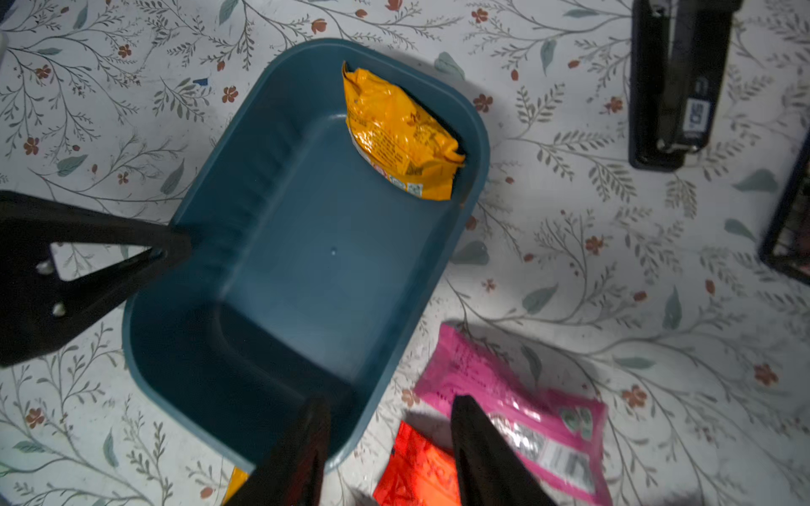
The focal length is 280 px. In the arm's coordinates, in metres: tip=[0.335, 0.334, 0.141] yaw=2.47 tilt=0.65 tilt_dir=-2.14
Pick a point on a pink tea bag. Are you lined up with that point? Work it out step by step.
Pink tea bag: at (517, 407)
Spot straight below the gripper: (408, 349)
Error right in the image ≈ 0.068 m
Error up in the image ≈ -0.023 m
Image right, in the arm's axes = (cos(yaw), sin(yaw)) = (cos(2.47), sin(2.47)) = (-0.783, 0.622)
Image up, in the arm's axes = (-sin(yaw), cos(yaw)) = (-0.622, -0.783)
Move = error right * image right + error up * image up = 0.068 * (-0.783, 0.622) + (-0.023) * (-0.622, -0.783) = (-0.039, 0.060) m
Goal = tip + move = (0.335, 0.334) + (-0.039, 0.060) = (0.296, 0.394) m
Distance to move = sqrt((-0.039)^2 + 0.060^2) = 0.072 m
Lined up (within 0.02 m)? 0.072 >= 0.02, so no
